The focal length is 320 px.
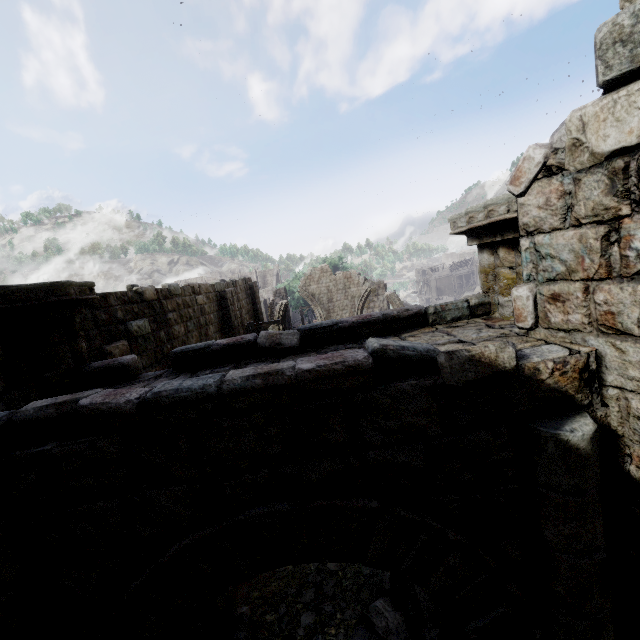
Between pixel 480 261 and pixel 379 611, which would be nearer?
pixel 480 261

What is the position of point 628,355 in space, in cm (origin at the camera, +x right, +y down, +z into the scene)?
(224, 26, 232)

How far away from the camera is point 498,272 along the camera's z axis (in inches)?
151

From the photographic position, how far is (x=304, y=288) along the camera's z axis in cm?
2416

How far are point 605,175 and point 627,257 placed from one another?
59 centimetres

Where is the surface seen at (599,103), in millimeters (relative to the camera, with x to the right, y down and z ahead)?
(1854, -1436, 2123)

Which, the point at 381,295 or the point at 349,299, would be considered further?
the point at 381,295

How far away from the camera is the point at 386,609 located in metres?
5.02

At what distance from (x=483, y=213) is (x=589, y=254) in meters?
1.26

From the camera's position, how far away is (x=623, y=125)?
2039 mm

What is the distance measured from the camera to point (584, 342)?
2572 millimetres

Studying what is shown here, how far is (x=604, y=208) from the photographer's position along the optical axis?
2.27m

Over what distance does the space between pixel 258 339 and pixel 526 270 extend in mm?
3007

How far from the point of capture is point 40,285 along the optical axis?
3.58 meters

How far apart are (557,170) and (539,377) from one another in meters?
1.61

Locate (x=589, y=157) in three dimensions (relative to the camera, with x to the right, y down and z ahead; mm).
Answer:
(1877, -1132, 2229)

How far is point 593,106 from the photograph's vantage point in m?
2.15

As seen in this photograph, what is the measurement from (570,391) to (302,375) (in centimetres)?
207

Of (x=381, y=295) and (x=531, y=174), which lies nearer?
(x=531, y=174)

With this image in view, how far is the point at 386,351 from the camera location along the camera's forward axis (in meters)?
2.49

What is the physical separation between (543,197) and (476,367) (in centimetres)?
153

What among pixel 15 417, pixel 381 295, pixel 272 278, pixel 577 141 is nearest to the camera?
pixel 577 141

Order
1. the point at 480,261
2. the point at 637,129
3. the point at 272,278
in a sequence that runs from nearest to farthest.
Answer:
the point at 637,129, the point at 480,261, the point at 272,278
